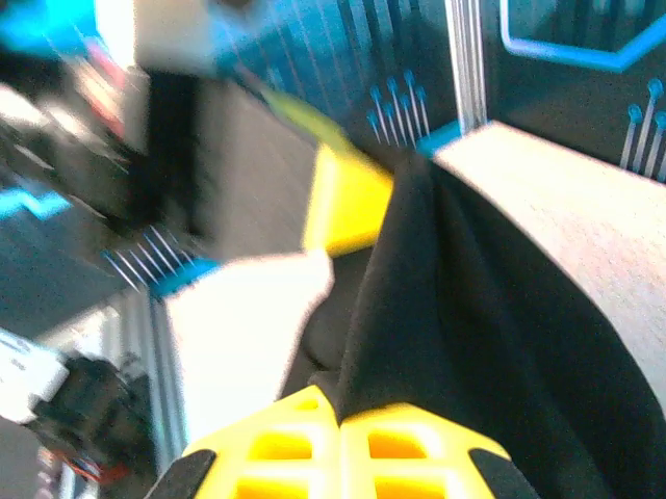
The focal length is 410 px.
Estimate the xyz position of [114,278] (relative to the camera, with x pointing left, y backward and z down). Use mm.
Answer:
(393, -724, 44)

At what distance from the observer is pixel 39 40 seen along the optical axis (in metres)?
0.502

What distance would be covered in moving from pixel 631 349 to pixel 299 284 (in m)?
0.418

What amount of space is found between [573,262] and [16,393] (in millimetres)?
622

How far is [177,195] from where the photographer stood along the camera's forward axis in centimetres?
13.9

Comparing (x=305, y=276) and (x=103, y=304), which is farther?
(x=103, y=304)

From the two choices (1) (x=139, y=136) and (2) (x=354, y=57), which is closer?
(1) (x=139, y=136)

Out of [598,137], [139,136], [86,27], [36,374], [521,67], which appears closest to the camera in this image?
[139,136]

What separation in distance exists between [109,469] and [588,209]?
0.690m

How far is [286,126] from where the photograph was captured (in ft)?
0.398

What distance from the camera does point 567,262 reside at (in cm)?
50.7

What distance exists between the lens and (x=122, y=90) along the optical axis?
0.109 m

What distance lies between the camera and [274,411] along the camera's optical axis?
7.6 cm

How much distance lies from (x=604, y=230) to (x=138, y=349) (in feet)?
2.237

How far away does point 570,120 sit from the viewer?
64.4cm

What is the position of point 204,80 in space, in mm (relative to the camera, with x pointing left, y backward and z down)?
(40, -126, -54)

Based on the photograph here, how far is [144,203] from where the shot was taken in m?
0.131

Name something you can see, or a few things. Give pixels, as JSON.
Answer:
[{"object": "shirt", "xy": [468, 312]}]
